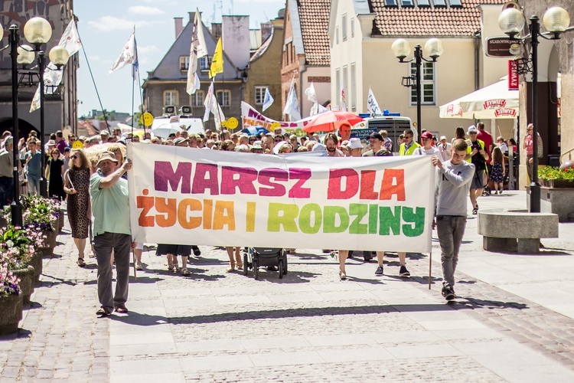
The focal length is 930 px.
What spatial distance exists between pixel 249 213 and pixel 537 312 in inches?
138

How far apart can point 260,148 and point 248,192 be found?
4157mm

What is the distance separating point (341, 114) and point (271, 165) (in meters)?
18.4

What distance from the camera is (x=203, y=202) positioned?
1110cm

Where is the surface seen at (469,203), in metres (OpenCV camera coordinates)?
(4.87, 0.32, 24.80)

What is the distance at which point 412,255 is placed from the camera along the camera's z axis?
15453 mm

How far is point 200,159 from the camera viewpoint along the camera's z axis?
11.2m

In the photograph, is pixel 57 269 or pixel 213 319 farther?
pixel 57 269

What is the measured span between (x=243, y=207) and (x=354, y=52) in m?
34.1

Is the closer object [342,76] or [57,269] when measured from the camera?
[57,269]

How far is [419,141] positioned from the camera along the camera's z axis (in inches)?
839

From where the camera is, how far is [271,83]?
261ft

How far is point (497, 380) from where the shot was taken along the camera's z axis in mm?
7281

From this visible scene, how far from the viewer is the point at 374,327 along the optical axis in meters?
9.38

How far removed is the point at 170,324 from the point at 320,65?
4934 cm

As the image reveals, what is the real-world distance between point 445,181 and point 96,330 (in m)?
4.33

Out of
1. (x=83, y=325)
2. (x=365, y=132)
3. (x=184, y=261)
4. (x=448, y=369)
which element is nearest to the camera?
(x=448, y=369)

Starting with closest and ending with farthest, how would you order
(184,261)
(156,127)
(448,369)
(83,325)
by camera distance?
(448,369) → (83,325) → (184,261) → (156,127)

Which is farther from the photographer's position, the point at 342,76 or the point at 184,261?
the point at 342,76

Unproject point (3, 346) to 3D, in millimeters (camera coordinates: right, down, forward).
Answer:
(-2644, 1445, 8672)

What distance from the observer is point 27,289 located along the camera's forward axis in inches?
413

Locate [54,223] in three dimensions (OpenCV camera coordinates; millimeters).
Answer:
(-4277, 585, 17125)

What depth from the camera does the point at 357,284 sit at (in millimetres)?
12203
